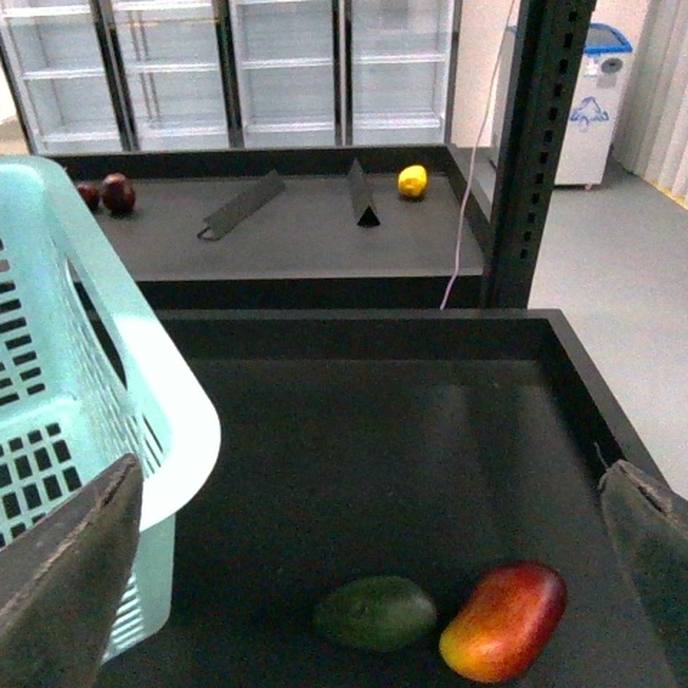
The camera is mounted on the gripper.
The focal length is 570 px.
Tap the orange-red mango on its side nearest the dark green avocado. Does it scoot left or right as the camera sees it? right
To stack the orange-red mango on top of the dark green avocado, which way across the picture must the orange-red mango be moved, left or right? left
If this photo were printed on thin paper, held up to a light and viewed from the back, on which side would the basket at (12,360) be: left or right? right
